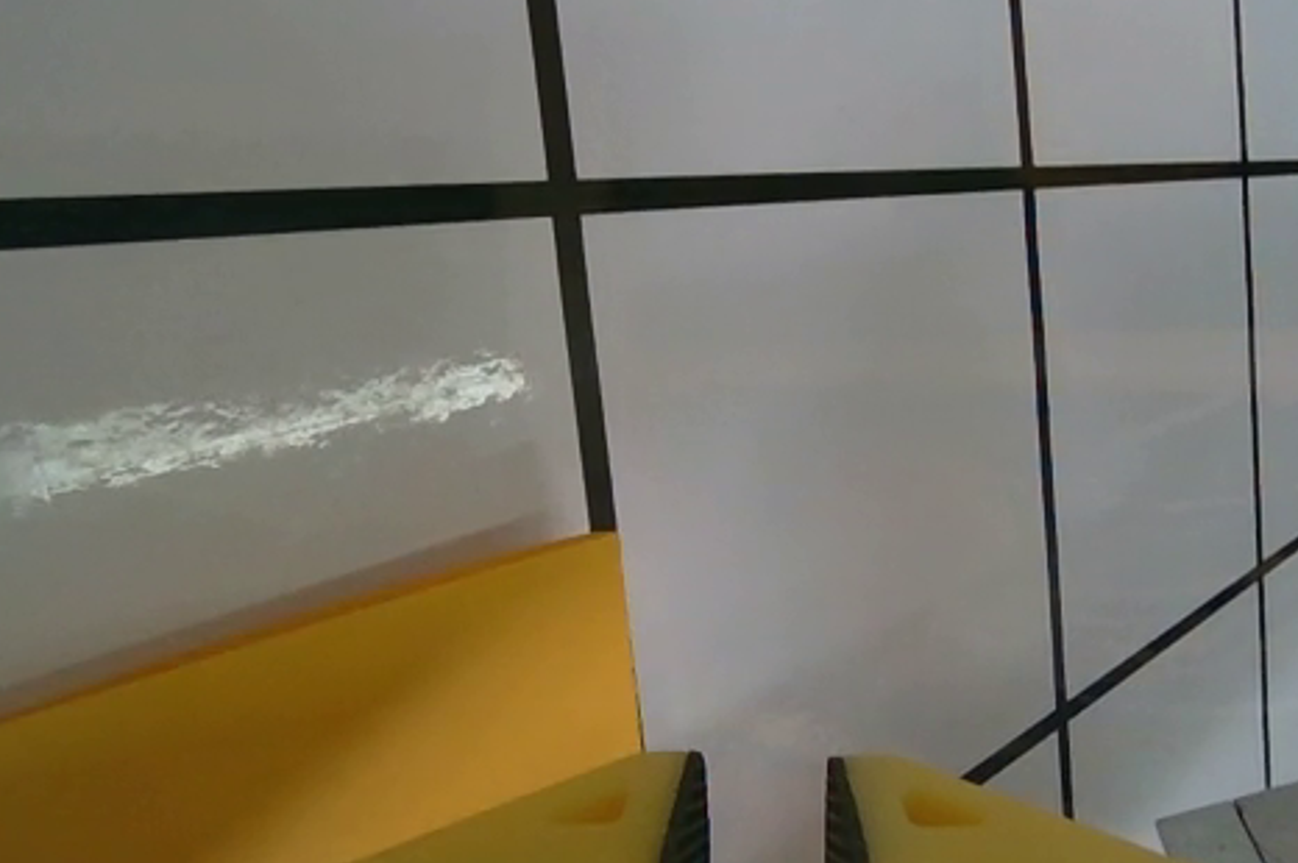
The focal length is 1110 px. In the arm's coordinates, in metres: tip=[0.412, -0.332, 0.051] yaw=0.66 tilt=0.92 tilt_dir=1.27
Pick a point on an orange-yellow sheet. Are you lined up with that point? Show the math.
Orange-yellow sheet: at (62, 842)
Going straight down, the gripper lands at: (510, 717)
Gap right in the image ≈ -0.042 m
Gap up in the image ≈ -0.003 m
Image right, in the arm's axes = (cos(yaw), sin(yaw)) = (cos(0.66), sin(0.66)) = (0.790, 0.613)
Image up, in the arm's axes = (-sin(yaw), cos(yaw)) = (-0.613, 0.790)
Move = gap right × image right + gap up × image up = -0.042 × (0.790, 0.613) + (-0.003) × (-0.613, 0.790) = (-0.031, -0.028) m
Target = tip + move = (0.412, -0.332) + (-0.031, -0.028) = (0.381, -0.360) m
Distance to move = √((-0.031)² + (-0.028)²) = 0.042 m
Lined up (within 0.02 m)? 0.042 ≥ 0.02, so no
